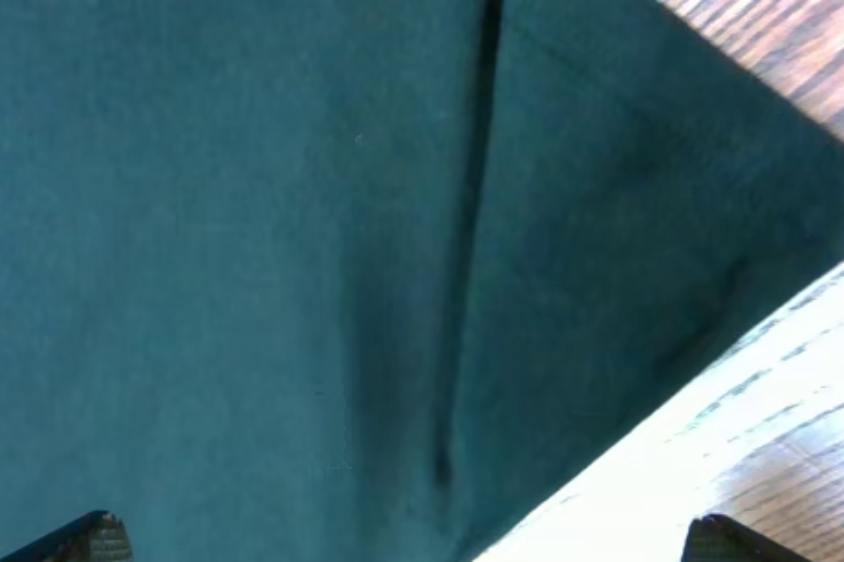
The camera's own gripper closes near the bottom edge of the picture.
In the camera picture, the vertical way to aim at the dark fabric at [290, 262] is up.
In the gripper's forward direction, the gap from the tips to the dark fabric measures 4 in.
For alignment with the dark fabric, the direction of travel is left.
